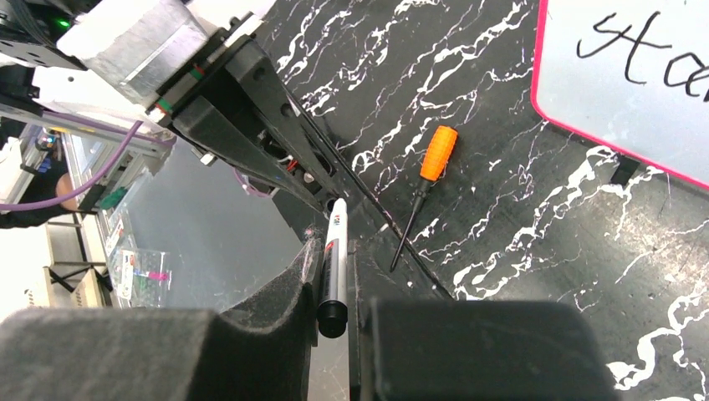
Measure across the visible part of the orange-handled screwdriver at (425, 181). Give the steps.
Physical span ≈ 18.3 cm
Endpoints: (389, 269), (449, 127)
Span in pixels = √((449 - 389)² + (269 - 127)²) = 154 px
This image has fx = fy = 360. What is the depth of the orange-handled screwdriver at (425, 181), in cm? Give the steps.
Depth = focal length × physical span / span in pixels = 360 × 18.3 / 154 = 42.8 cm
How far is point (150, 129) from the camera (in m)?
0.726
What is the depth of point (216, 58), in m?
0.188
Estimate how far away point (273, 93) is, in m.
0.210
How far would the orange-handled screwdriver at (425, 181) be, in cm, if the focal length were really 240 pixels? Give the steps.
Depth = focal length × physical span / span in pixels = 240 × 18.3 / 154 = 28.5 cm
